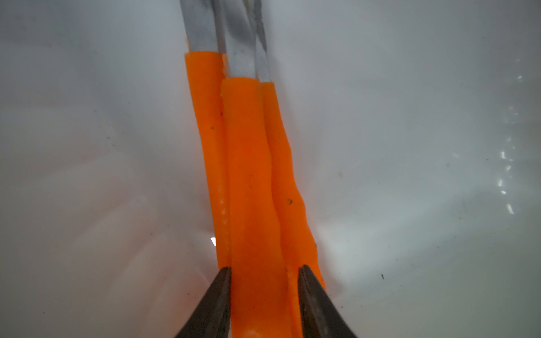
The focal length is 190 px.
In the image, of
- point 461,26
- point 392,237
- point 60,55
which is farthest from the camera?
point 392,237

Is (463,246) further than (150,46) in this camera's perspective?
Yes

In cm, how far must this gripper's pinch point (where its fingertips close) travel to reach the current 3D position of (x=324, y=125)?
7.8

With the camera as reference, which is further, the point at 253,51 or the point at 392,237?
the point at 392,237

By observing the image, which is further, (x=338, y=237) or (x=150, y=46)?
(x=338, y=237)

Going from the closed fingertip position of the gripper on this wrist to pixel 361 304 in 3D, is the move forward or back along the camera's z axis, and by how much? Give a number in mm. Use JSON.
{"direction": "forward", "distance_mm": 37}

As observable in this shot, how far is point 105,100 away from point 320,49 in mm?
98

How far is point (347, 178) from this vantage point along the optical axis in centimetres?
11.1

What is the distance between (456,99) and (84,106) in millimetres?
188

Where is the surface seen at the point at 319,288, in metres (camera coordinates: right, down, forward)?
(0.022, 0.045, 0.077)

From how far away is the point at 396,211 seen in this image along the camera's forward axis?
0.401ft

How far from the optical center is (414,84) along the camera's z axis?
102mm

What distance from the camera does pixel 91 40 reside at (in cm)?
7.4

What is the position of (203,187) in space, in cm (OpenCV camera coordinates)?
(-3.2, 0.9, 9.8)

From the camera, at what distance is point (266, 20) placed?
0.08 m

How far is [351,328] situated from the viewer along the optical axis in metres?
0.13

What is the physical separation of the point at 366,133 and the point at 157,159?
0.11 meters

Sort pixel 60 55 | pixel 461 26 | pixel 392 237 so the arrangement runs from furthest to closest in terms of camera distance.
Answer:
pixel 392 237 → pixel 461 26 → pixel 60 55

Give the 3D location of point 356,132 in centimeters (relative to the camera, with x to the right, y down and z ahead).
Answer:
(5.0, -1.9, 10.4)

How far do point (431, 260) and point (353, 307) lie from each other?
0.205ft

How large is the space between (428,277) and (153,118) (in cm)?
19.0

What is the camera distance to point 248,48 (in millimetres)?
77

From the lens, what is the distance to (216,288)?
0.08 metres

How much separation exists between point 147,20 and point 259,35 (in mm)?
45

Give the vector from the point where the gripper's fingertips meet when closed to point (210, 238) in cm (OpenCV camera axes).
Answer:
(-3.2, -1.4, 1.1)

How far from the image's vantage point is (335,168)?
0.11 m

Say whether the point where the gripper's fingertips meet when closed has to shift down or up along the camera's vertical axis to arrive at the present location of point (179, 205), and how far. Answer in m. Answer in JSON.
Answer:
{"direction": "up", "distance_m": 0.033}
